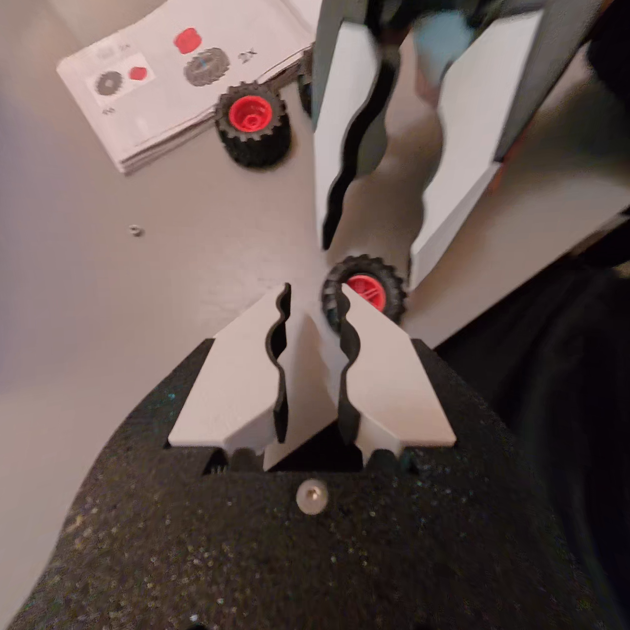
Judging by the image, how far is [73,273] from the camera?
0.197m

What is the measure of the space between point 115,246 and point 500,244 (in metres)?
0.290

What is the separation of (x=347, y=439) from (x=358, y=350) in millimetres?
29

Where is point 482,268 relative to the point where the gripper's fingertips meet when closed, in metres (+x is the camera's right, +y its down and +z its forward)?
(0.123, -0.019, 0.042)

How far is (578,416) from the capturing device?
173 mm

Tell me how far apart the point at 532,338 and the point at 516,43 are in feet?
0.562

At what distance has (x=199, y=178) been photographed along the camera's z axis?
21.0 cm

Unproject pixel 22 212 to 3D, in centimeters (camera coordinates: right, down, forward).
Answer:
(-22.8, -8.0, 20.6)

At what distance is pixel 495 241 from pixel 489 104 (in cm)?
12.6

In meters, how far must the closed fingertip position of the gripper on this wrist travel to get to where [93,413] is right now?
0.172

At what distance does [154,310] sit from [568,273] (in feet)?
1.014

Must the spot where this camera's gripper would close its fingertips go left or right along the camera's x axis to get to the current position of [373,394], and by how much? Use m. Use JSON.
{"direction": "right", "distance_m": 0.017}

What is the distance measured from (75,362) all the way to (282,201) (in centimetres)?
18.8

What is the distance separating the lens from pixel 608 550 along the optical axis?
143 millimetres

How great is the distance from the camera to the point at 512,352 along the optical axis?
0.188m

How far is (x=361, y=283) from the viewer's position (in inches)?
6.78

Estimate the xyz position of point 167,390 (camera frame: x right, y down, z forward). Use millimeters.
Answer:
(-42, 22, 76)

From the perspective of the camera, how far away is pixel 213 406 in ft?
0.234

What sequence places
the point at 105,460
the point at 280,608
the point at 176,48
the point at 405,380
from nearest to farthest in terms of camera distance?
the point at 280,608
the point at 105,460
the point at 405,380
the point at 176,48

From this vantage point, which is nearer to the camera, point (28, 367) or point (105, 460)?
point (105, 460)

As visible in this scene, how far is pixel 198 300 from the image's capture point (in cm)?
19.3

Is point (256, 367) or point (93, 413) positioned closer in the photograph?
point (256, 367)

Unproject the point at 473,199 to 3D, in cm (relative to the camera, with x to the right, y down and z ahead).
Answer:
(6.7, -4.9, 11.2)

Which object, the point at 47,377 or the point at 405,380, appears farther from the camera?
the point at 47,377

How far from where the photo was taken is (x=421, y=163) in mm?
210

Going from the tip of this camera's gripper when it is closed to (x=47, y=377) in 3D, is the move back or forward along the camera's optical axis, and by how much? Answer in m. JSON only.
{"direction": "forward", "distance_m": 0.030}

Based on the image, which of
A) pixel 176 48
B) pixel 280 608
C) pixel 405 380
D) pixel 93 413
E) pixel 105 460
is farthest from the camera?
pixel 176 48
